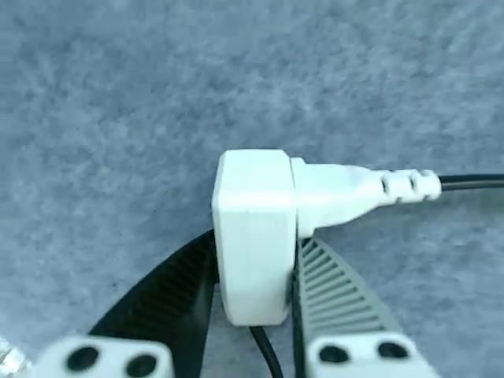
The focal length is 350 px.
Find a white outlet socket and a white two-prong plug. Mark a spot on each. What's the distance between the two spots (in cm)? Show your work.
White outlet socket: at (253, 229), depth: about 9.4 cm
White two-prong plug: at (347, 194), depth: about 9.6 cm
Offset across the image: about 2.7 cm
Depth offset = 9.6 - 9.4 = 0.2 cm
Distance = sqrt(offset across the image^2 + depth offset^2) = sqrt(2.7^2 + 0.2^2) = 2.7 cm
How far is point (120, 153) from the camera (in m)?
0.124
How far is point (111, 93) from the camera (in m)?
0.117
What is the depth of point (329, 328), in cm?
8.0
